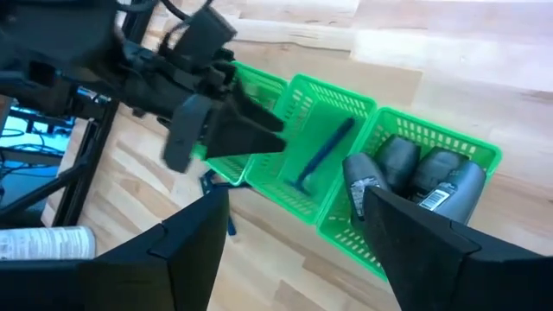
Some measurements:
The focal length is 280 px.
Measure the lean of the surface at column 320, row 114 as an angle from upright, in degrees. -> 88 deg
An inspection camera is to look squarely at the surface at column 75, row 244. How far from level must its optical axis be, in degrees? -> 17 deg
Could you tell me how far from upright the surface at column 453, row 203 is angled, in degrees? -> 72 deg
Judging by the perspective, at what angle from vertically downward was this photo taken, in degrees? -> 33 deg
